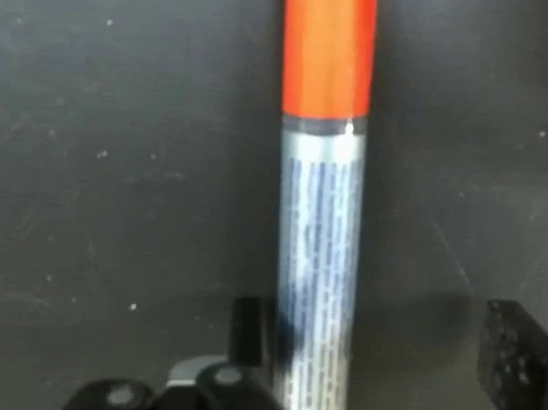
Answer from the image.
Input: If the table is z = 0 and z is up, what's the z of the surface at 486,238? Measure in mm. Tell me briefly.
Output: Its height is 0mm.
